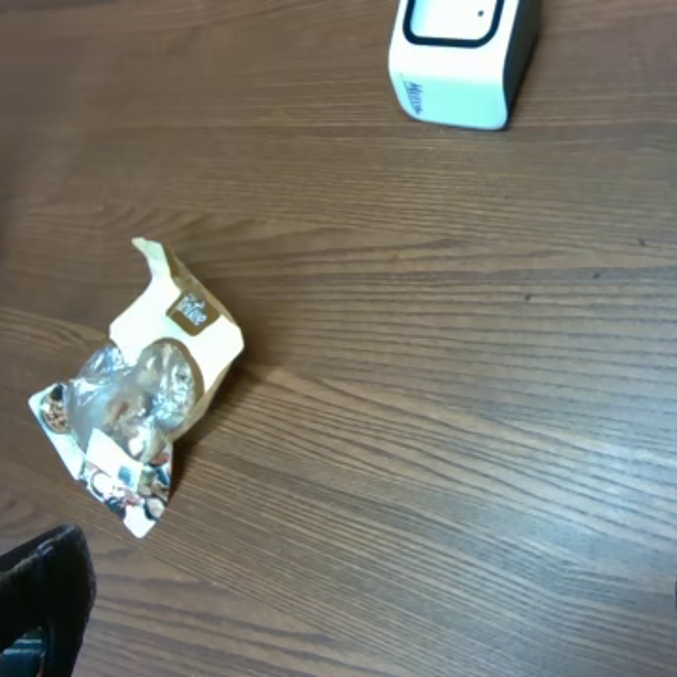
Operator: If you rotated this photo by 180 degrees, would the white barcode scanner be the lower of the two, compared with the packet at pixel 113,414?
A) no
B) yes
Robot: B) yes
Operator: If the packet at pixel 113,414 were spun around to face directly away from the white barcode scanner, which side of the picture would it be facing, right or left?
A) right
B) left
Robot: B) left
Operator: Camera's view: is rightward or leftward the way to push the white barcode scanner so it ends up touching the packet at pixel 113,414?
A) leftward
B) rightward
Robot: A) leftward
